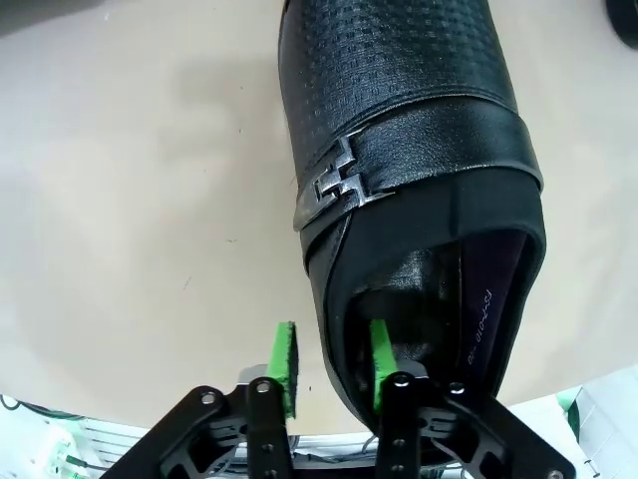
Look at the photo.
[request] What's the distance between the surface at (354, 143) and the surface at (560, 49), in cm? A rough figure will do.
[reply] 17 cm
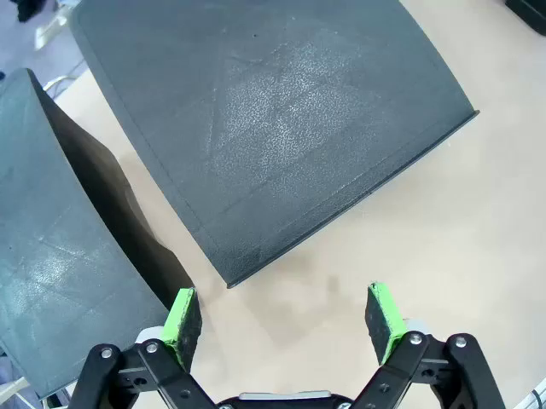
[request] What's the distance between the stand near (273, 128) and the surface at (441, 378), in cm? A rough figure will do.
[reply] 16 cm
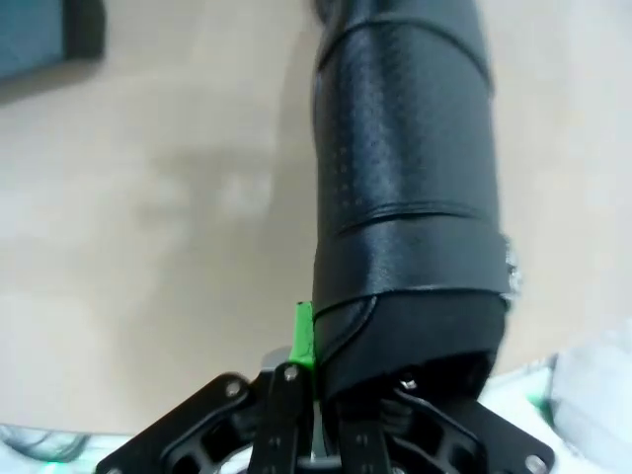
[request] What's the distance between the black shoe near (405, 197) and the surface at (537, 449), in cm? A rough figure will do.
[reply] 8 cm
